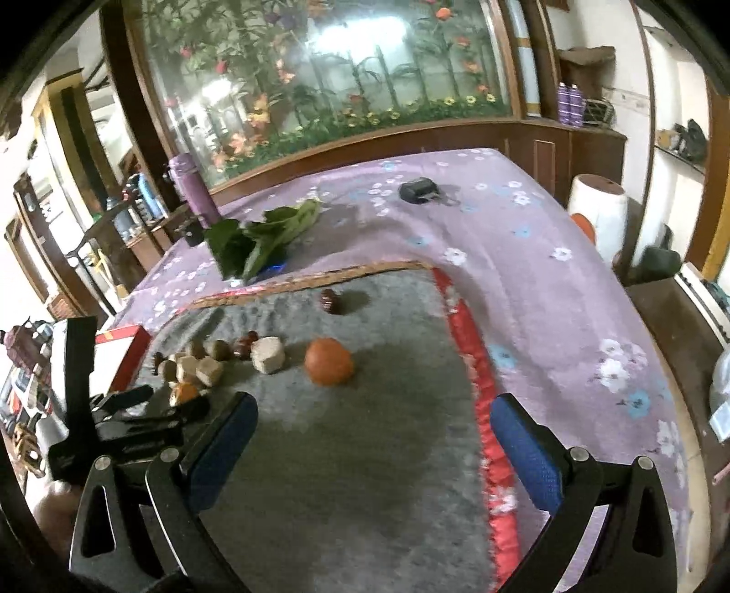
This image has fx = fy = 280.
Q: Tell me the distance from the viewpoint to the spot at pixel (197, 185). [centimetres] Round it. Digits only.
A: 56
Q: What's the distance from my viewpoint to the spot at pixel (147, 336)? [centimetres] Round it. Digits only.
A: 33
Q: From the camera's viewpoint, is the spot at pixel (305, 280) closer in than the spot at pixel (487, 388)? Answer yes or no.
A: No.
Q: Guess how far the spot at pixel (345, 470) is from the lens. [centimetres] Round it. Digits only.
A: 16
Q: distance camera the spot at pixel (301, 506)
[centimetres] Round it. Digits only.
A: 14
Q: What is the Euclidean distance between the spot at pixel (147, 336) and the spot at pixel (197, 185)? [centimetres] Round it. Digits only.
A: 44
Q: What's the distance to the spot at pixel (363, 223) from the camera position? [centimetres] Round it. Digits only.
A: 40
